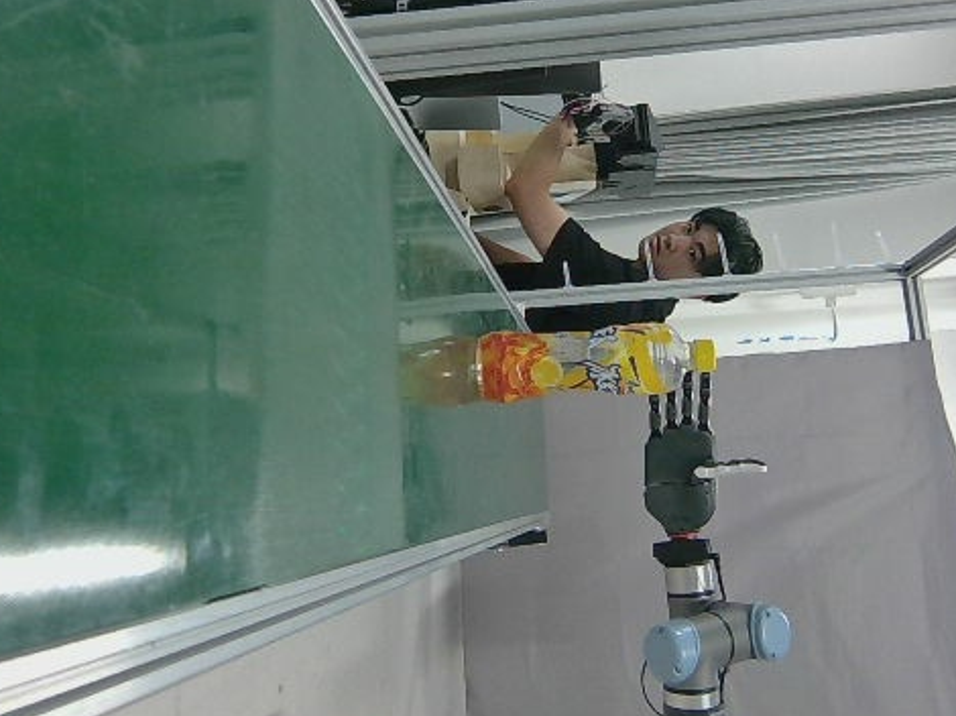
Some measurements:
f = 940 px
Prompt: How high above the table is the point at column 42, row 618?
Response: Its height is 0.0 inches.

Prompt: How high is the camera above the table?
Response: It's 4.9 inches up.

